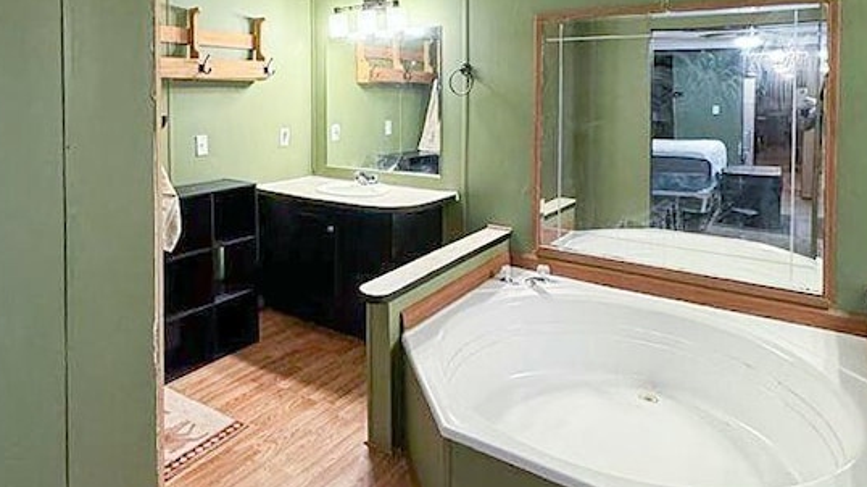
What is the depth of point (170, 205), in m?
2.527
